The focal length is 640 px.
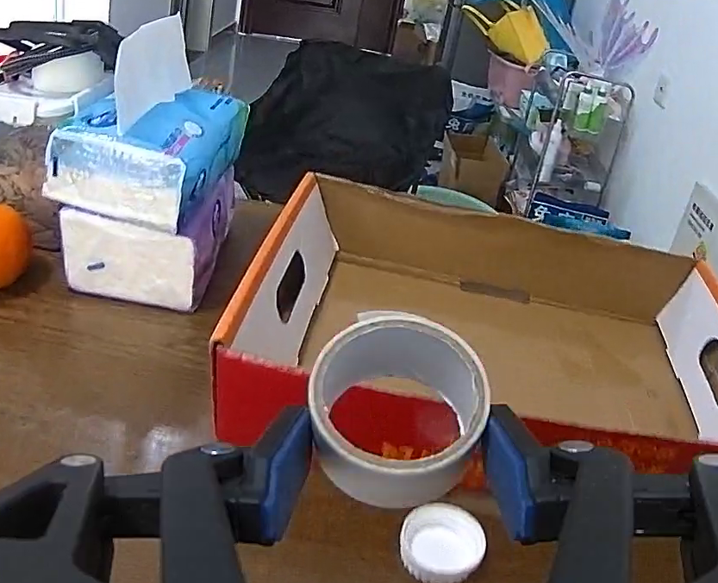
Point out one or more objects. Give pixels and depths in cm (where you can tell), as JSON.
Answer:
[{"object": "small white bottle cap", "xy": [442, 543], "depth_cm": 29.0}, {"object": "open cardboard box", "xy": [490, 343]}]

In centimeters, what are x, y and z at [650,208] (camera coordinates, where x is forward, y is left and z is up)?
(166.8, -81.4, 22.9)

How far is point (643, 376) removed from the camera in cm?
45.1

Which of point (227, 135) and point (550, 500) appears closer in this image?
point (550, 500)

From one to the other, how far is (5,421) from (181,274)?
0.502 ft

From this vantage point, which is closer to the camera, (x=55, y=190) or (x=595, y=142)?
(x=55, y=190)

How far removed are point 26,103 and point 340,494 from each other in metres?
0.329

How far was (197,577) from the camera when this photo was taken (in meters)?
0.068

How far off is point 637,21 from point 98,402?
2.119 meters

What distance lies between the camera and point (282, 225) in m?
0.406

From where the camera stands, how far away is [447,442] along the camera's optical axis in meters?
0.310

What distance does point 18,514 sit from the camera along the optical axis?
8.2 centimetres

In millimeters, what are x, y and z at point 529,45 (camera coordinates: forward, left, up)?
(2354, -666, 970)

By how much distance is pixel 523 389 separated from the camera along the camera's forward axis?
42.1 centimetres

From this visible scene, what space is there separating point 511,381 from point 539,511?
1.100 feet

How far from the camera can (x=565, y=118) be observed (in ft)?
6.202

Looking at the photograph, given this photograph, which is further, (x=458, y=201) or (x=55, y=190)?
(x=458, y=201)

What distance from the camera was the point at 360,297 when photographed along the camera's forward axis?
0.482 m
